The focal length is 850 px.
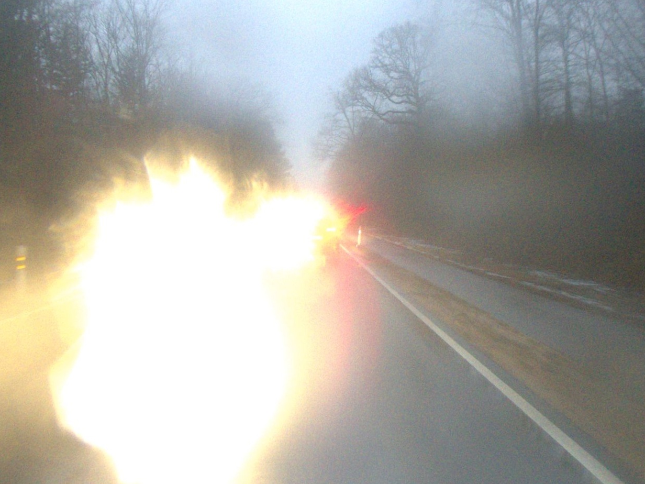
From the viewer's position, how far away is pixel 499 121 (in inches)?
1582

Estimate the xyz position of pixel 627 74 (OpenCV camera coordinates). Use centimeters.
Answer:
(881, -462, 2417)

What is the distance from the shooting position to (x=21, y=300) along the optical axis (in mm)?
17042

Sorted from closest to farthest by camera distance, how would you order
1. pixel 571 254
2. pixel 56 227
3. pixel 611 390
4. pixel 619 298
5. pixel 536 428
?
1. pixel 536 428
2. pixel 611 390
3. pixel 619 298
4. pixel 571 254
5. pixel 56 227

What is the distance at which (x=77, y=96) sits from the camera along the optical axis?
3765 centimetres

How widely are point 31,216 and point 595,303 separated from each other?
89.1ft

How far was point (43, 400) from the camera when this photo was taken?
23.7 feet

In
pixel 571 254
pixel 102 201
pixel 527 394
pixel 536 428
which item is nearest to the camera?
pixel 536 428

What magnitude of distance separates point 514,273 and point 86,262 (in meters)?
20.2

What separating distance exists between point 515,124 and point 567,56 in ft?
12.4

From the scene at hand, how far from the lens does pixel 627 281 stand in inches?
888

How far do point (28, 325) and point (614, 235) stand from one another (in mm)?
18160

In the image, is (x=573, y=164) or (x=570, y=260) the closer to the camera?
(x=570, y=260)

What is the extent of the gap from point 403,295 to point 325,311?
11637mm

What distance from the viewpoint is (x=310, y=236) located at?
94.0 feet

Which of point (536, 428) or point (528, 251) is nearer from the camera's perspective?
point (536, 428)

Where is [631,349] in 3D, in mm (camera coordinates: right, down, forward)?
(3940, 1299, 10765)

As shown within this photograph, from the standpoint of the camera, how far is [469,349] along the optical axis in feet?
33.3

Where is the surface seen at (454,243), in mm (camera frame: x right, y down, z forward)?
(8012, 70, 51284)

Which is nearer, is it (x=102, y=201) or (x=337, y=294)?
(x=337, y=294)

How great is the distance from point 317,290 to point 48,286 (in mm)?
10307

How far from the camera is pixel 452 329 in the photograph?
37.3ft

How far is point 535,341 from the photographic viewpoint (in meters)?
11.4
